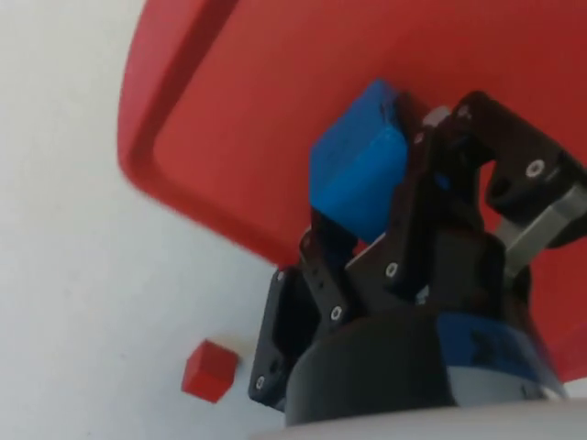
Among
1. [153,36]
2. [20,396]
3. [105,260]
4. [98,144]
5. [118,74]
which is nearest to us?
[153,36]

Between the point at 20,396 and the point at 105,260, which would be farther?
the point at 20,396

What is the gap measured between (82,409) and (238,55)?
0.338 m

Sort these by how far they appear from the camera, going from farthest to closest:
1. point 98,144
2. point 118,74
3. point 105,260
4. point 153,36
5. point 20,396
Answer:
point 20,396, point 105,260, point 98,144, point 118,74, point 153,36

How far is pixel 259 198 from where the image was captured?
336 millimetres

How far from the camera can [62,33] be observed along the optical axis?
0.922 ft

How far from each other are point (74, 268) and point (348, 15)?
0.239 m

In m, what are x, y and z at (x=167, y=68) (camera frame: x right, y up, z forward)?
(-0.062, 0.078, 0.270)

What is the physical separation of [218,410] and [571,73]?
14.17 inches

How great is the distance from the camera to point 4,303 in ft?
1.298

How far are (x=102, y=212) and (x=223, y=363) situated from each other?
0.478ft

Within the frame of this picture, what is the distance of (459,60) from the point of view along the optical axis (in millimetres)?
286

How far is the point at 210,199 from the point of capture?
0.336m

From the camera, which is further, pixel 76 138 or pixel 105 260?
pixel 105 260

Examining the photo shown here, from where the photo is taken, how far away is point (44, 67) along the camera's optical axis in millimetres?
291

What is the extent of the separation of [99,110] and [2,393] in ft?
0.933

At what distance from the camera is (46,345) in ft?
1.384

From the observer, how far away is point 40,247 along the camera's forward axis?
14.34 inches

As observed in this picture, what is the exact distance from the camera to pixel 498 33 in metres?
0.277

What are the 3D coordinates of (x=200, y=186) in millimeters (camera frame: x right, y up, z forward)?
(-56, 26, 331)

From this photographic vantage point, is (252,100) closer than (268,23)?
No

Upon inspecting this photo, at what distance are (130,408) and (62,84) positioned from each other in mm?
285

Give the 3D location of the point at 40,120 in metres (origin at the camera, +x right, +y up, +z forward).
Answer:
(-0.140, 0.060, 0.310)
